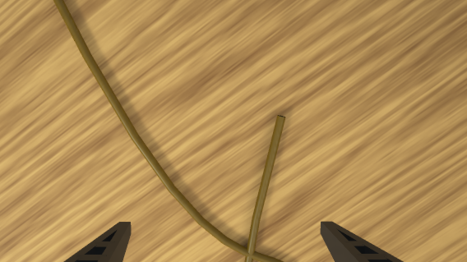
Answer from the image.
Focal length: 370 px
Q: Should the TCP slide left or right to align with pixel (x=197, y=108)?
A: Pretty sure it's left.
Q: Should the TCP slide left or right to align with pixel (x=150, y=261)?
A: Pretty sure it's left.
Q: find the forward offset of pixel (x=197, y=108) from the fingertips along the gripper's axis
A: Estimated 5.5 inches.
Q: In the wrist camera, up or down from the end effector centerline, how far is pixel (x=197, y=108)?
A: That's 1.0 inches up, gripper frame.
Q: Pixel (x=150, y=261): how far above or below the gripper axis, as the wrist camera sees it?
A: A correction of 4.0 inches down.
